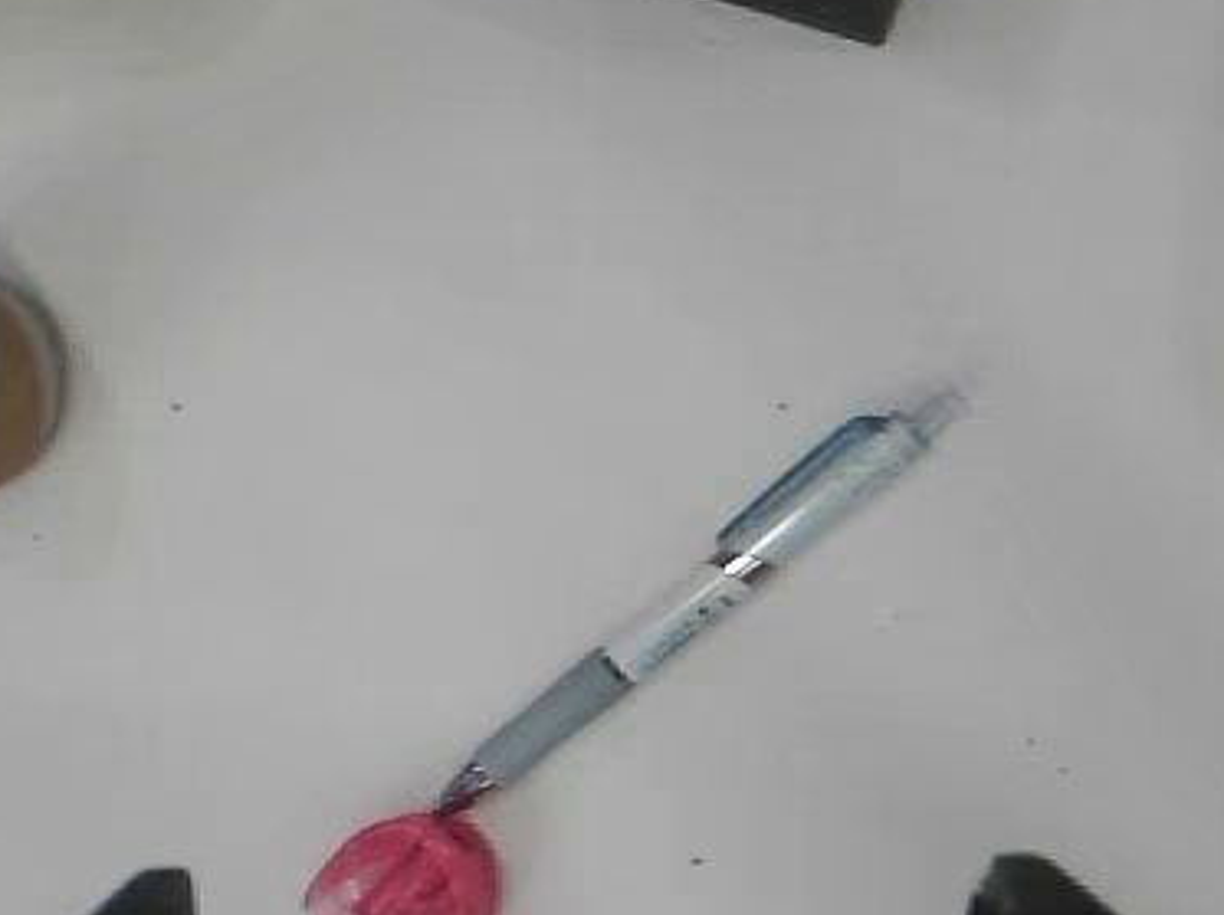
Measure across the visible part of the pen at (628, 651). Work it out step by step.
True size ≈ 14.5 cm
Edges: (439, 809), (933, 398)
Size in the image = √((933 − 439)² + (809 − 398)²) = 643 px
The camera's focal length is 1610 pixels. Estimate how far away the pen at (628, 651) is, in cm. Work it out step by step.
Distance = focal length × true size ÷ size in the image = 1610 × 14.5 ÷ 643 = 36.3 cm
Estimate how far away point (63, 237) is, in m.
0.414
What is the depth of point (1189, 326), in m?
0.337
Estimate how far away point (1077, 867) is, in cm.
33.8
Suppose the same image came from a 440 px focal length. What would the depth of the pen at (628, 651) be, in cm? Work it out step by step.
Distance = focal length × true size ÷ size in the image = 440 × 14.5 ÷ 643 = 9.9 cm
